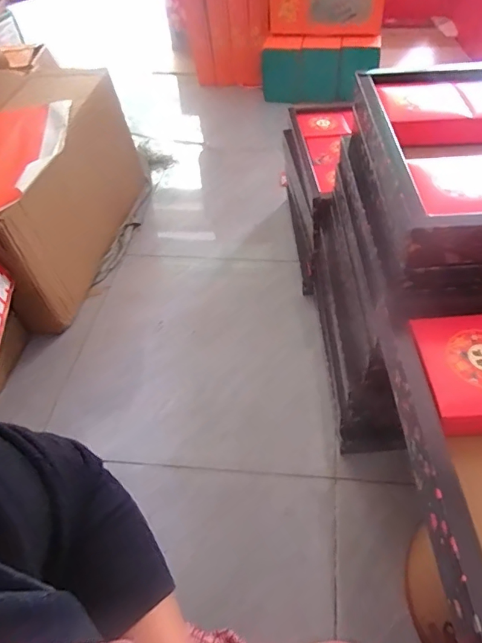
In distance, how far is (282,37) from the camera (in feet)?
6.200

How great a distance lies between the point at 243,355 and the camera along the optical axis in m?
1.071

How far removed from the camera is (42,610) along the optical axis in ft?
0.636

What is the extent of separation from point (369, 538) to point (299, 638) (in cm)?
19.6

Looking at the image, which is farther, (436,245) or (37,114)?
(37,114)

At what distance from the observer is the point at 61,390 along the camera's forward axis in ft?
3.348

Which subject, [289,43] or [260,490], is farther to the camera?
[289,43]

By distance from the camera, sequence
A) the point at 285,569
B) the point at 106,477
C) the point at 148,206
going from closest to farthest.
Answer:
the point at 106,477 < the point at 285,569 < the point at 148,206

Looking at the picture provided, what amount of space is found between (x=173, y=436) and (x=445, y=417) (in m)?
0.612

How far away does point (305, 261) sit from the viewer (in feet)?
3.832

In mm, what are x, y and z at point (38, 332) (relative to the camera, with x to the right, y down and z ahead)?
(-471, 23, 1109)

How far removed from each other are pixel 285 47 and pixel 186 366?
1547 millimetres

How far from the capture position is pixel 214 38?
201.9 cm

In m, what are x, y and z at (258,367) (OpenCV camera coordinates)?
(0.041, 0.105, 1.053)

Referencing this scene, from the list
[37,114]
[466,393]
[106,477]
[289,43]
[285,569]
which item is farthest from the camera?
[289,43]

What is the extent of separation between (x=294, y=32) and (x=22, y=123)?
50.25 inches

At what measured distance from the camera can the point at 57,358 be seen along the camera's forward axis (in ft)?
3.567

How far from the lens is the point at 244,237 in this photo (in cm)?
135.8

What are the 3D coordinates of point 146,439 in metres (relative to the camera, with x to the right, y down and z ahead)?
(-0.185, 0.233, 0.933)

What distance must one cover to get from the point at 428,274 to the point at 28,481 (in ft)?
1.460

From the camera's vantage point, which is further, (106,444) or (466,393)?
(106,444)

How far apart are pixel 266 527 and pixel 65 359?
1.928 feet

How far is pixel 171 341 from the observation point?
1110mm
